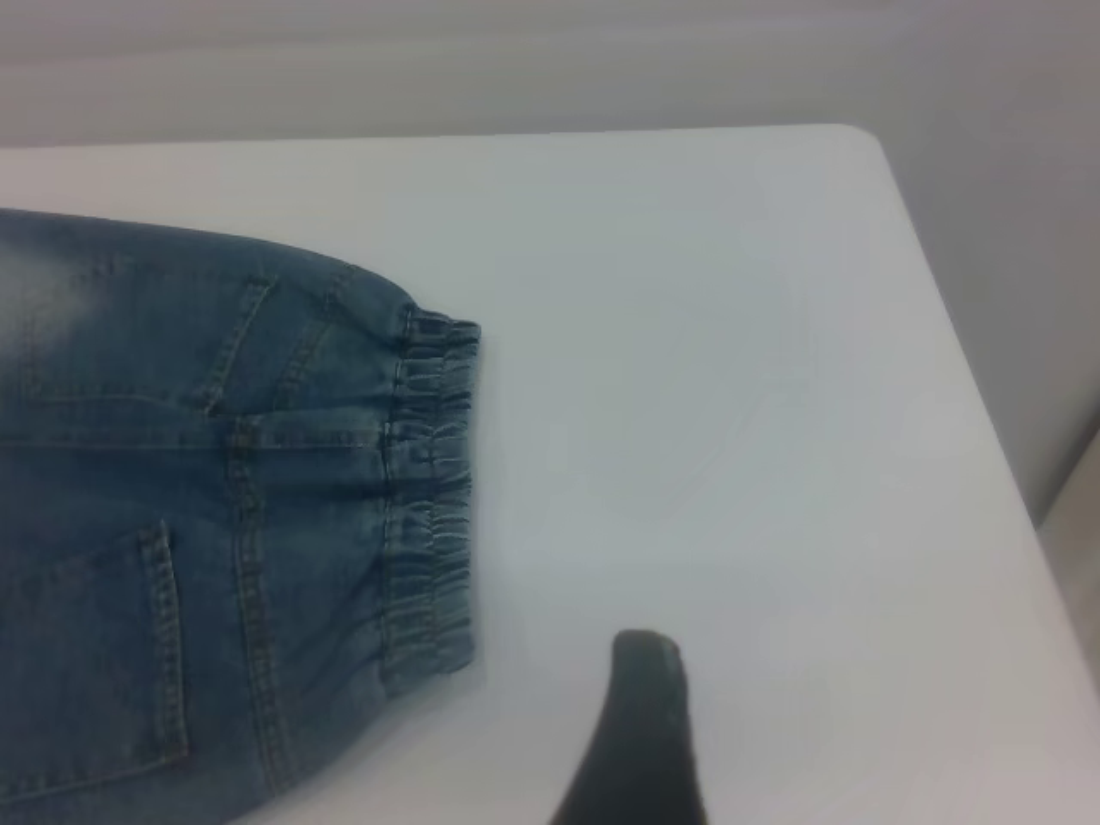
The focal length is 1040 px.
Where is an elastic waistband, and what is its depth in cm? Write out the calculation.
Pixel: (425, 576)
Edges: (387, 501), (470, 502)
Size in pixels = √((470 - 387)² + (502 - 501)²) = 83 px
Physical size ≈ 4.1 cm
Depth = focal length · physical size / size in pixels = 1040 · 4.1 / 83 = 51.4 cm
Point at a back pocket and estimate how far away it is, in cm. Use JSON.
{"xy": [90, 626], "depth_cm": 47.8}
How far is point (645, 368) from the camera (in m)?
0.596
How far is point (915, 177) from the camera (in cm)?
86.4
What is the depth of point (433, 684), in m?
0.477
